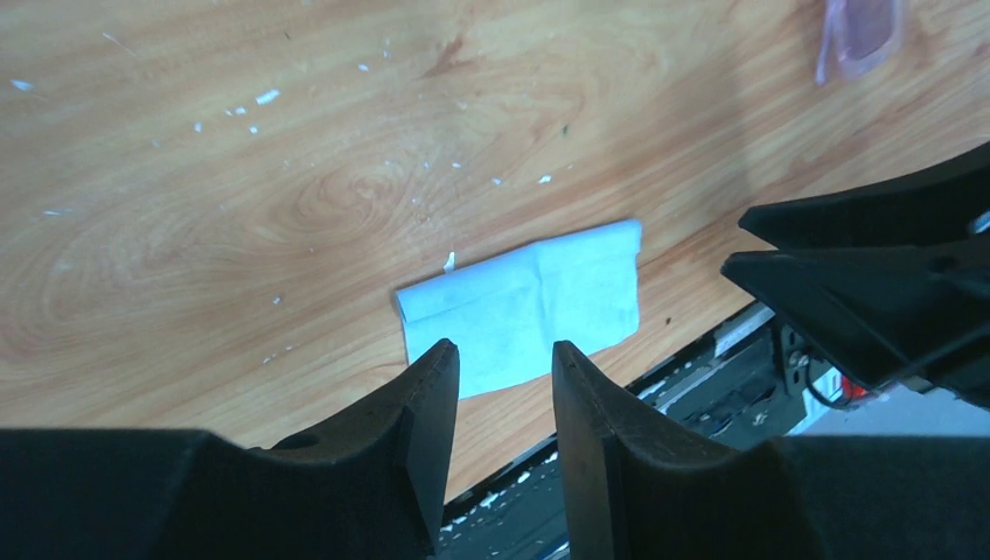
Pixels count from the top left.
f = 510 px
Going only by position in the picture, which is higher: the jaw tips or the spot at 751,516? the jaw tips
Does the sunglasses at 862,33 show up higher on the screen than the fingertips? yes
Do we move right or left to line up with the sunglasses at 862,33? right
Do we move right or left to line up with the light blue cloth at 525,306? right
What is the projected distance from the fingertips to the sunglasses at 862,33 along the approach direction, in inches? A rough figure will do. 9 in
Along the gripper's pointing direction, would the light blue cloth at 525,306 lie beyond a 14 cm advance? no
